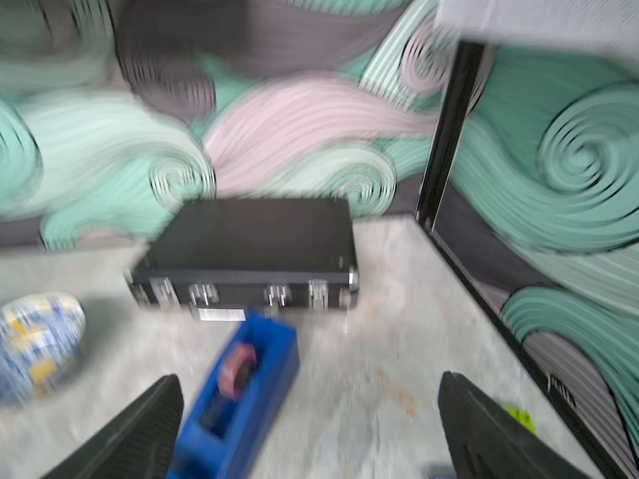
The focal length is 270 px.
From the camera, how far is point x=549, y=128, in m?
0.338 m

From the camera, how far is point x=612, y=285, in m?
0.298 m

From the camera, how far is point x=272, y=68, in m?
0.422 m

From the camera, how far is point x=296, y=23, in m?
0.396 m

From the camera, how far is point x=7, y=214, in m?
0.454 m

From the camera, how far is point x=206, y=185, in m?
0.502 m

